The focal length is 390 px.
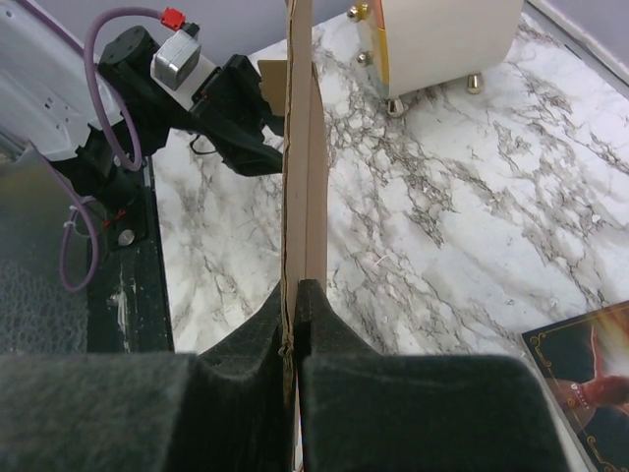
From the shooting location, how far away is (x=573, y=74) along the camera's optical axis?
568mm

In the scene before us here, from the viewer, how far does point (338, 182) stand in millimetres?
580

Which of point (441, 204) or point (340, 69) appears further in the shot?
point (340, 69)

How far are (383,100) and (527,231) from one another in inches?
12.14

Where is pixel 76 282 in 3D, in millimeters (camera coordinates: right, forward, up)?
(-385, 614, -72)

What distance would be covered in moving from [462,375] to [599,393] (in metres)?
0.449

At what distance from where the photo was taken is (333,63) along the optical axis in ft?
2.322

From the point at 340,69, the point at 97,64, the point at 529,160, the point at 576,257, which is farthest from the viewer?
the point at 340,69

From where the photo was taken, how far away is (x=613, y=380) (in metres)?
0.374

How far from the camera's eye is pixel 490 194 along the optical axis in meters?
0.510

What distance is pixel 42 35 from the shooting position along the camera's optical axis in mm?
389

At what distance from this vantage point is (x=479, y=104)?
0.583 metres

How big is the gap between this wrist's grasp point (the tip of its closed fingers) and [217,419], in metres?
0.110

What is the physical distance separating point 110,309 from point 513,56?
73.8 cm

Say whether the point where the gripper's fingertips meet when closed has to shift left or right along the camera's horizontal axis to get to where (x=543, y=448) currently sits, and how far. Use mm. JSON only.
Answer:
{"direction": "right", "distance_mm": 24}

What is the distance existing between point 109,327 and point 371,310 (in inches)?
14.94

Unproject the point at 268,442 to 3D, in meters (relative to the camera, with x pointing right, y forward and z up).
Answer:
(-0.008, 0.065, -0.035)

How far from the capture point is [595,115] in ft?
1.729

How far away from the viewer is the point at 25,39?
0.384 meters

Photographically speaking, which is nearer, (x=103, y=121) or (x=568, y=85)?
(x=103, y=121)

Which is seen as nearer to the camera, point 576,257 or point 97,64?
point 97,64

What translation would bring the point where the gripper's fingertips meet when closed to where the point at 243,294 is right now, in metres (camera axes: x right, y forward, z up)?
(-0.093, 0.382, -0.059)

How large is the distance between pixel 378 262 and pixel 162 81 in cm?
32.2

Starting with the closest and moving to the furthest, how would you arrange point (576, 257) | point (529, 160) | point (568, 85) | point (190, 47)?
point (190, 47) < point (576, 257) < point (529, 160) < point (568, 85)

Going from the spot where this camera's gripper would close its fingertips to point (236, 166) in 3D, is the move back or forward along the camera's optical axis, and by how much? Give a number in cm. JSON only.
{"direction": "forward", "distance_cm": 29.8}

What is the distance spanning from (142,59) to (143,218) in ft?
0.975

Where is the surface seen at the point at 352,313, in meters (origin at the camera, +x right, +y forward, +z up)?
(0.045, 0.482, -0.094)
